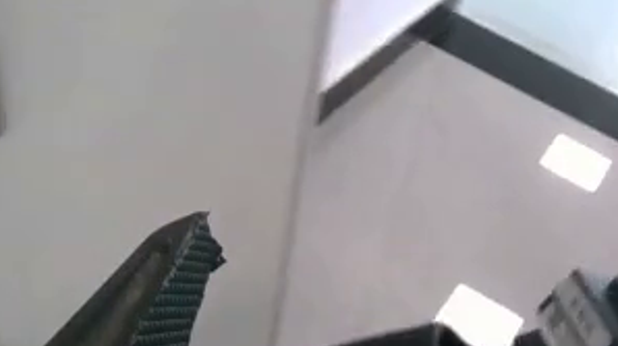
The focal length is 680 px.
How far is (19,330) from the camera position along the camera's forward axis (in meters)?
0.356

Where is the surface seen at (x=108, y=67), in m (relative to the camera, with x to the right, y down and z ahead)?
(-0.093, -0.049, 0.352)

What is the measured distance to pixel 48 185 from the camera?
0.339 m

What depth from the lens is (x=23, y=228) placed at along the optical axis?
0.333 meters

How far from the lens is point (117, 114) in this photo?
0.365 meters

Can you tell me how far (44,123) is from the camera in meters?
0.327

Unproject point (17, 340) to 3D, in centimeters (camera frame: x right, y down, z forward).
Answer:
(-14.4, 8.5, 35.7)

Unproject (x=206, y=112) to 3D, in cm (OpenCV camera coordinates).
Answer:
(-6.0, -3.5, 43.3)

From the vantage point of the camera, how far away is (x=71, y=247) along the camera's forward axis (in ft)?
1.202

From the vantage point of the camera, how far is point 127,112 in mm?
371

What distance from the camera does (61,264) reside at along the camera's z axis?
0.363 metres

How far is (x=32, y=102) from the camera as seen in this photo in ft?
1.044
